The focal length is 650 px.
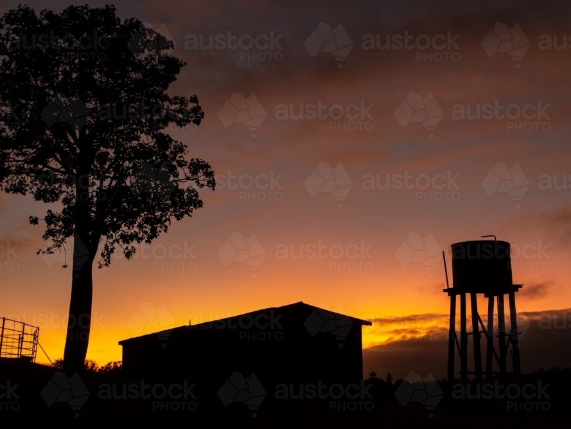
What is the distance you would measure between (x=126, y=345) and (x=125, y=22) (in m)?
21.3

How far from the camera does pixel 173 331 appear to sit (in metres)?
36.1

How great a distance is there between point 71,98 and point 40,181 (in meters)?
3.67

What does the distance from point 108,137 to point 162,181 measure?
2838 millimetres

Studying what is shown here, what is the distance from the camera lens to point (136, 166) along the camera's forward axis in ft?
89.9

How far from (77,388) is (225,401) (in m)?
5.33

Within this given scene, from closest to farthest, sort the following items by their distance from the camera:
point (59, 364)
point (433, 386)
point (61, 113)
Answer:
point (61, 113), point (433, 386), point (59, 364)

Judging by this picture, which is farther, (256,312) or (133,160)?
(256,312)

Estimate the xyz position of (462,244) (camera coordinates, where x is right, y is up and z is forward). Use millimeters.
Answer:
(8092, -1383, 29902)

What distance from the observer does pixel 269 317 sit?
110ft

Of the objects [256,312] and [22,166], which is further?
[256,312]

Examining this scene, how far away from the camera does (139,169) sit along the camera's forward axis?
27.5 m

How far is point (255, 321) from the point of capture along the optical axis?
110 feet

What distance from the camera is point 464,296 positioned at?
99.6ft

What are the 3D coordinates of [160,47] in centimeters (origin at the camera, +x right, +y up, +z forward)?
(-547, 730, 2854)

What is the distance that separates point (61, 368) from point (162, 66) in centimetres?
1355

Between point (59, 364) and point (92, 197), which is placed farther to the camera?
point (59, 364)

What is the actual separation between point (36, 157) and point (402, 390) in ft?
80.3

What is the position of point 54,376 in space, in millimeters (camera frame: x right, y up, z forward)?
(-8714, -6099, 24631)

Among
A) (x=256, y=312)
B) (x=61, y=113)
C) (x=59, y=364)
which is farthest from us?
(x=59, y=364)

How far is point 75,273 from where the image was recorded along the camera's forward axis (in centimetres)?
2610

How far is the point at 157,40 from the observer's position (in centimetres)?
2848

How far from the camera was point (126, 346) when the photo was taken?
41149mm
